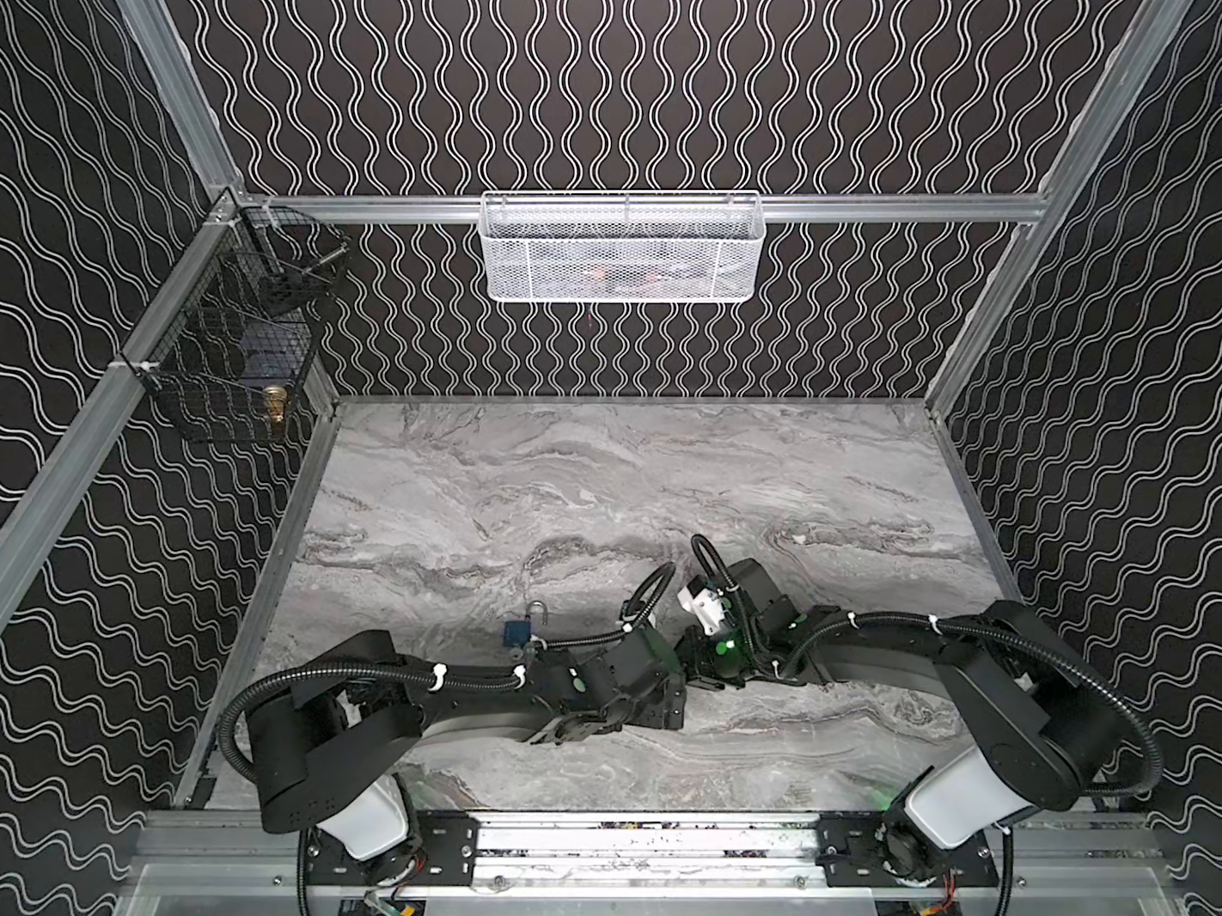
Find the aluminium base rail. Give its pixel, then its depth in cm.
(513, 857), 76.8 cm
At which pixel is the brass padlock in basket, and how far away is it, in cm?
(275, 395), 82.6 cm
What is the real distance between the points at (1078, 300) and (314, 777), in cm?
107.4
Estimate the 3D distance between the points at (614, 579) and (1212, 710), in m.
0.71
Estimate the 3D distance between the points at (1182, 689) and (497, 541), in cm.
88.7
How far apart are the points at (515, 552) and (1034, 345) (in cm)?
86.7
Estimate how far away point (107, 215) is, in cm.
71.1
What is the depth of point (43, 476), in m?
0.62
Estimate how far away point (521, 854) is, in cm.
76.9
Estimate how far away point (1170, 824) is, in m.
0.75
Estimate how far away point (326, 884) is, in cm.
73.5
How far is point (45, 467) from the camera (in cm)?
62.3
